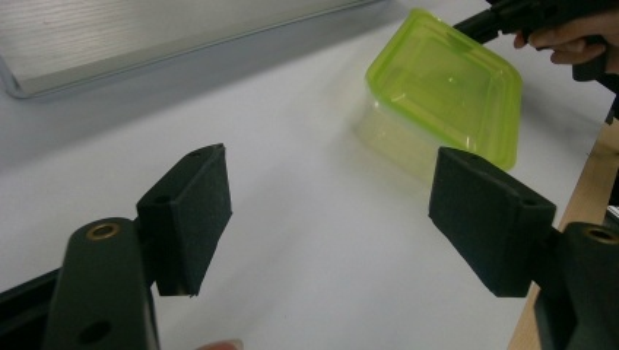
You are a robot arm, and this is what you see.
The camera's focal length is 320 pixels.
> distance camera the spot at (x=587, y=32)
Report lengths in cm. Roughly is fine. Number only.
27
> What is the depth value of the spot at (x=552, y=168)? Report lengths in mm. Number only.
304
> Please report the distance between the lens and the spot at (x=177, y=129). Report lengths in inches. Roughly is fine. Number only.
8
